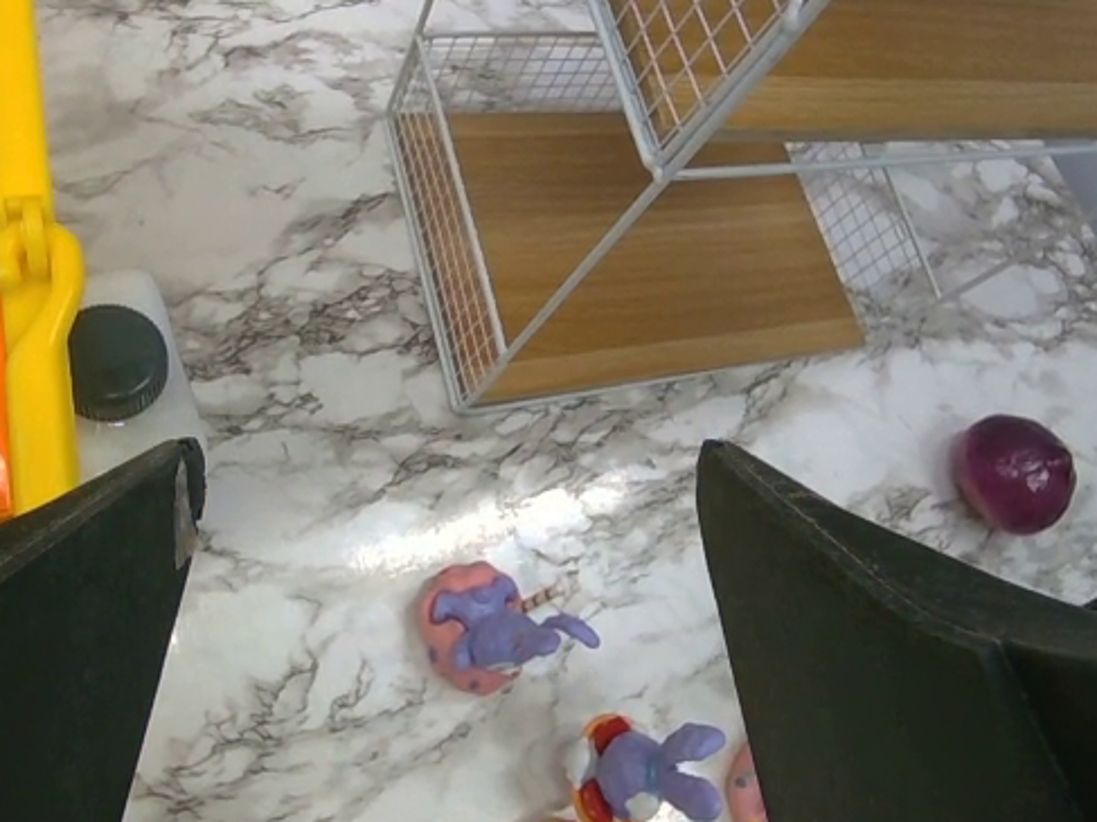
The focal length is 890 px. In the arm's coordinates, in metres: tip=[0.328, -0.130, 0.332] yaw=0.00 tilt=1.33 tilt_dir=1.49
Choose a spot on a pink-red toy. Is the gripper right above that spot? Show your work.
Pink-red toy: at (744, 816)
Spot straight below the gripper: (266, 654)
Offset right in the image ≈ 0.248 m
Offset up in the image ≈ -0.073 m
Image right, in the arm's axes = (cos(yaw), sin(yaw)) = (cos(0.00), sin(0.00)) = (1.000, 0.000)
Image up, in the arm's axes = (-sin(yaw), cos(yaw)) = (0.000, 1.000)
Move = offset right × image right + offset up × image up = 0.248 × (1.000, 0.000) + (-0.073) × (0.000, 1.000) = (0.248, -0.073) m
Target = tip + move = (0.328, -0.130) + (0.248, -0.073) = (0.576, -0.203) m
Length of the move = √(0.248² + (-0.073)²) = 0.259 m
Lined up (within 0.02 m)? 0.259 ≥ 0.02, so no
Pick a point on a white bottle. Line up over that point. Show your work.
White bottle: at (134, 404)
Spot straight below the gripper: (266, 654)
Offset right in the image ≈ -0.063 m
Offset up in the image ≈ 0.056 m
Image right, in the arm's axes = (cos(yaw), sin(yaw)) = (cos(0.00), sin(0.00)) = (1.000, 0.000)
Image up, in the arm's axes = (-sin(yaw), cos(yaw)) = (0.000, 1.000)
Move = offset right × image right + offset up × image up = -0.063 × (1.000, 0.000) + 0.056 × (0.000, 1.000) = (-0.063, 0.056) m
Target = tip + move = (0.328, -0.130) + (-0.063, 0.056) = (0.265, -0.074) m
Length of the move = √((-0.063)² + 0.056²) = 0.084 m
Lined up before moving (within 0.02 m)? 0.084 ≥ 0.02, so no
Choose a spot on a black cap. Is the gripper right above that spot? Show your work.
Black cap: at (113, 343)
Spot straight below the gripper: (266, 654)
Offset right in the image ≈ -0.072 m
Offset up in the image ≈ 0.073 m
Image right, in the arm's axes = (cos(yaw), sin(yaw)) = (cos(0.00), sin(0.00)) = (1.000, 0.000)
Image up, in the arm's axes = (-sin(yaw), cos(yaw)) = (0.000, 1.000)
Move = offset right × image right + offset up × image up = -0.072 × (1.000, 0.000) + 0.073 × (0.000, 1.000) = (-0.072, 0.073) m
Target = tip + move = (0.328, -0.130) + (-0.072, 0.073) = (0.256, -0.057) m
Length of the move = √((-0.072)² + 0.073²) = 0.103 m
Lined up (within 0.02 m)? 0.103 ≥ 0.02, so no
